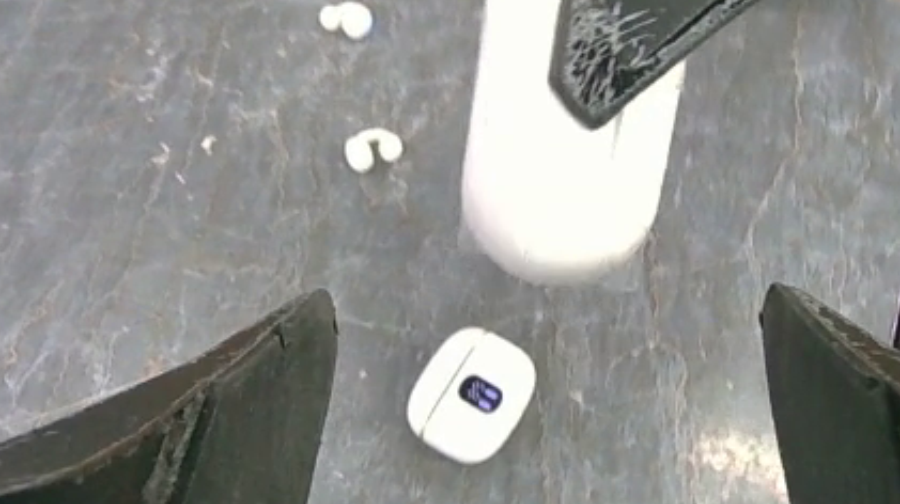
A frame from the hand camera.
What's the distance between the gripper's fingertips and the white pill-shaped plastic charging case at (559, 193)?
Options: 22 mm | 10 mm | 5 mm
22 mm

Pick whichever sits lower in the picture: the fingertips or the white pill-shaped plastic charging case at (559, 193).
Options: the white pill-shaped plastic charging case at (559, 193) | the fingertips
the fingertips

